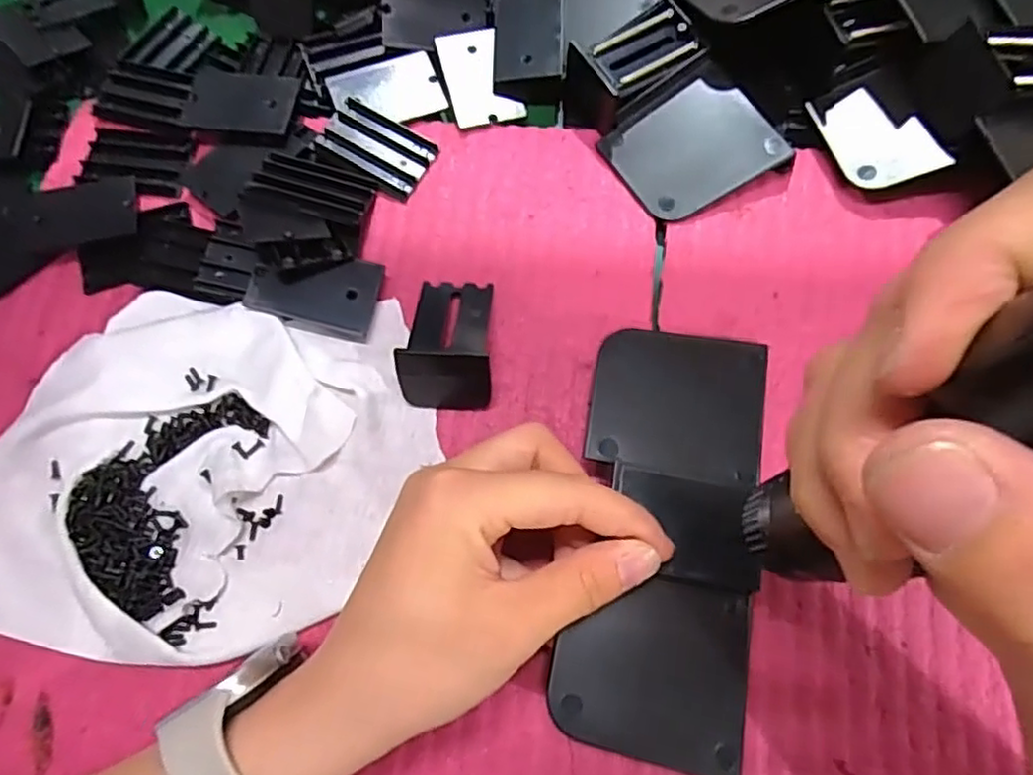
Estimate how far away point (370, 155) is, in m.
0.333
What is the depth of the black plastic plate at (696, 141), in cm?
32.9
